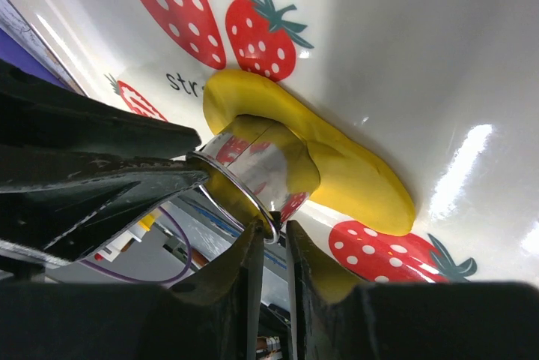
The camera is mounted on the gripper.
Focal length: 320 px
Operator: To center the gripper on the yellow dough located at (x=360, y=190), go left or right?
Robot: right
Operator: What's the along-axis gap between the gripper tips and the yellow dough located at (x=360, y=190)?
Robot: approximately 0.008 m
